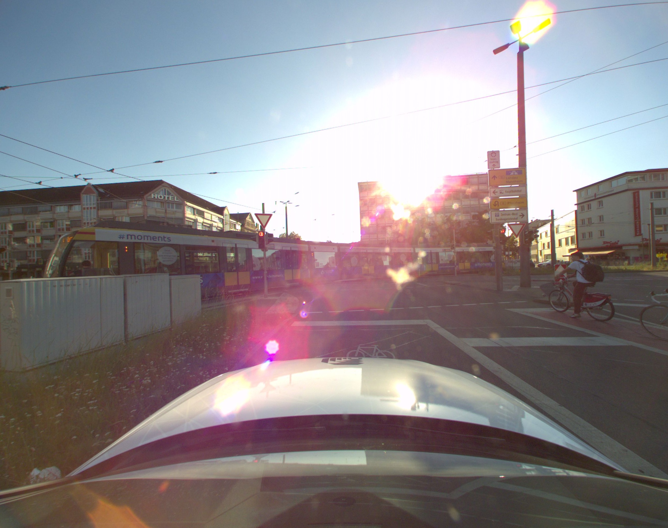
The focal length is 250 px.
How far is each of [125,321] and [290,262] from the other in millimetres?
12299

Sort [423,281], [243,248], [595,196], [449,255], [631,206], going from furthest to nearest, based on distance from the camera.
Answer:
[595,196] > [631,206] > [449,255] > [423,281] > [243,248]

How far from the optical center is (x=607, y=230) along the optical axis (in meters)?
47.0

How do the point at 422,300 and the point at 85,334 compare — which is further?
the point at 422,300

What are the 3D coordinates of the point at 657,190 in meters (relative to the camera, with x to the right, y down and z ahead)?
(54.44, -12.03, 42.62)

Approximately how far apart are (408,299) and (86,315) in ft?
31.0

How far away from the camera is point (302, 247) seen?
17.7 metres

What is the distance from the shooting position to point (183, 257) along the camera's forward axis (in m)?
13.1

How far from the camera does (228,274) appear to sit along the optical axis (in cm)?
1240

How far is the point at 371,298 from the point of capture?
1107 centimetres

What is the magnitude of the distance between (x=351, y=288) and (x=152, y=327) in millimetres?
11710

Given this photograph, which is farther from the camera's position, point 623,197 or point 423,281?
point 623,197

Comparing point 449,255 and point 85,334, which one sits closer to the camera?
point 85,334

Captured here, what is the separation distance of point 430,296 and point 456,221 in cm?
4220

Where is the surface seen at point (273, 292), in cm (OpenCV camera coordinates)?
(-368, 170, 1422)

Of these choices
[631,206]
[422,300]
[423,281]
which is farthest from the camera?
[631,206]

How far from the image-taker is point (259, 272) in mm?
14123

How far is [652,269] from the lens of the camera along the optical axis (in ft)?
72.5

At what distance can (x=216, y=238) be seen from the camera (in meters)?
12.0

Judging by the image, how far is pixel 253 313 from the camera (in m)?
6.50

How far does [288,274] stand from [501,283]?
13589mm

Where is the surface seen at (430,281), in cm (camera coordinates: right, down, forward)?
(697, 142, 1893)

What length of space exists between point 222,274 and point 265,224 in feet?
10.6
